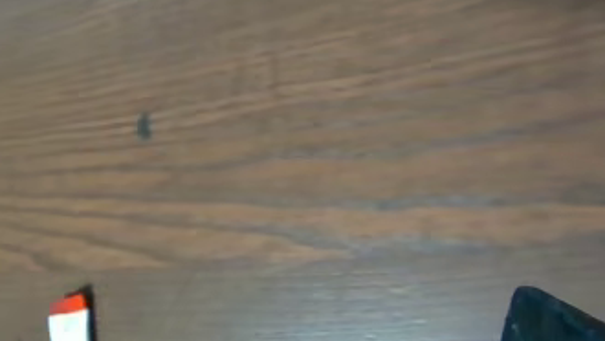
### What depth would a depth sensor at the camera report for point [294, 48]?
About 31.6 cm.

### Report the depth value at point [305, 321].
About 30.7 cm.

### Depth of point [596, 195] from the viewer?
About 26.9 cm.

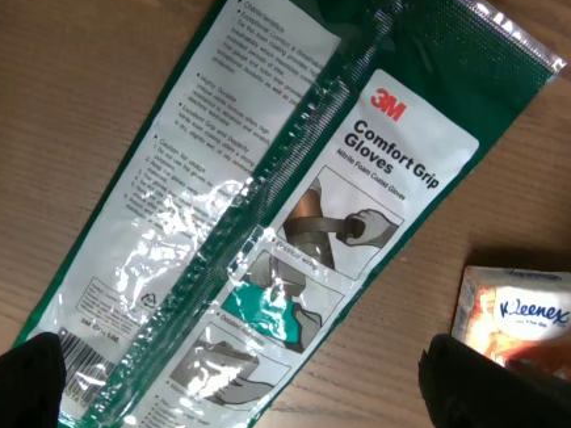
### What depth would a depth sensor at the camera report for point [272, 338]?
About 21.3 cm.

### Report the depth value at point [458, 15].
About 18.3 cm.

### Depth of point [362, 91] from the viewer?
About 18.4 cm.

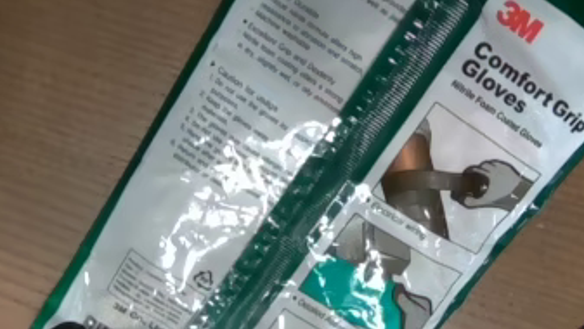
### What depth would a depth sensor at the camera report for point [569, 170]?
About 19.6 cm.

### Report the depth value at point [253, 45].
About 18.9 cm.

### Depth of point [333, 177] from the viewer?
About 19.5 cm.

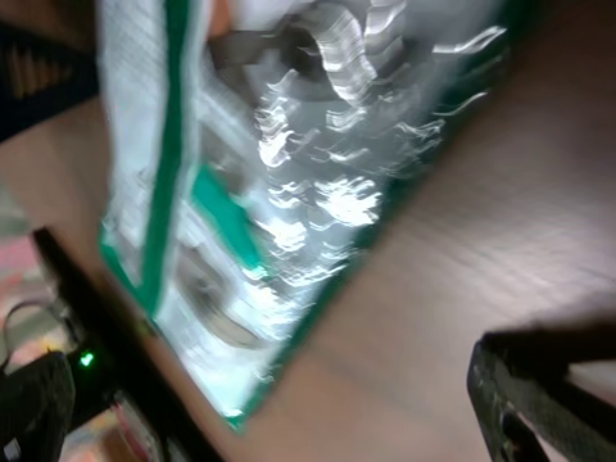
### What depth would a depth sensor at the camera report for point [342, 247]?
About 11.4 cm.

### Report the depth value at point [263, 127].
About 11.7 cm.

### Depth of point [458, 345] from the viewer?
About 10.0 cm.

